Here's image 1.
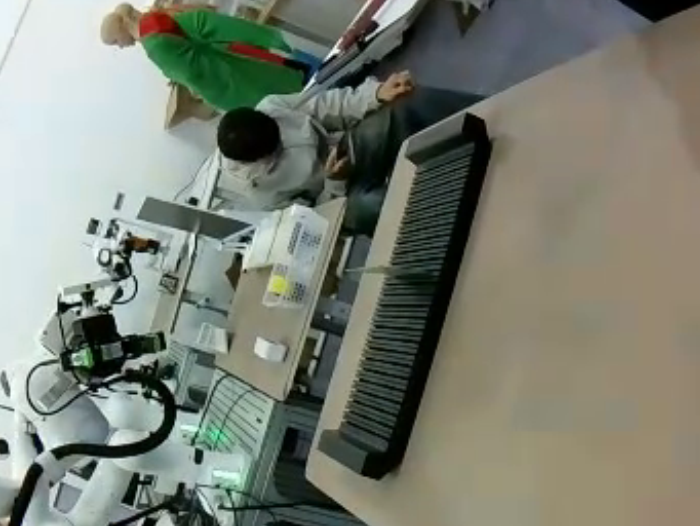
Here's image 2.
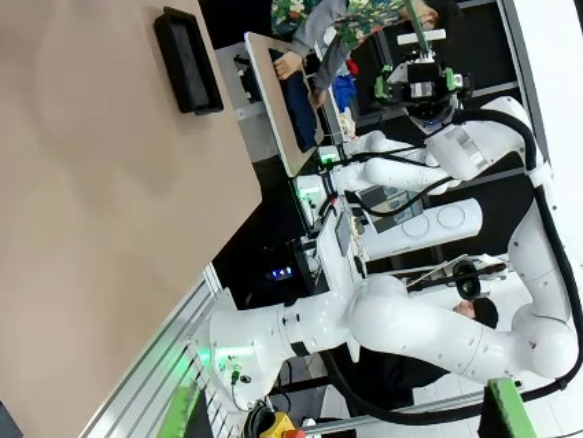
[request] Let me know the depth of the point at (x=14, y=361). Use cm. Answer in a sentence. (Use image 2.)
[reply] The distance between the camera and the point at (x=14, y=361) comes out to 33 cm.
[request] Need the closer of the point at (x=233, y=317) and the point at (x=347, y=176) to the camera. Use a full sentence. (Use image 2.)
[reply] Of the point at (x=347, y=176) and the point at (x=233, y=317), the one nearer the lens is the point at (x=233, y=317).
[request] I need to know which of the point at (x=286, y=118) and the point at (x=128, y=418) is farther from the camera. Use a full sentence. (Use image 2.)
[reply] From the camera's viewpoint, the farther of the point at (x=286, y=118) and the point at (x=128, y=418) is the point at (x=286, y=118).
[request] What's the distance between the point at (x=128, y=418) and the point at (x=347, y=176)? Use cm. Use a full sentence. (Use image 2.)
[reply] Measured in 3D, the distance from the point at (x=128, y=418) to the point at (x=347, y=176) is 151 cm.
